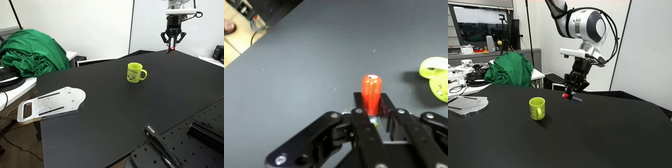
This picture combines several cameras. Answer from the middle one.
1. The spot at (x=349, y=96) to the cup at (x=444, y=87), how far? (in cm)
17.7 centimetres.
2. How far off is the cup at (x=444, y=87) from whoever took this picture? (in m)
0.297 metres.
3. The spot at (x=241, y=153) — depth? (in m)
0.359 metres.
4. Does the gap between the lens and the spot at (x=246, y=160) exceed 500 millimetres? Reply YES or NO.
NO.
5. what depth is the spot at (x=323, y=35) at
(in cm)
39.2 centimetres.
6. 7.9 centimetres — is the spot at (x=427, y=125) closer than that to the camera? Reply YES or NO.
NO.
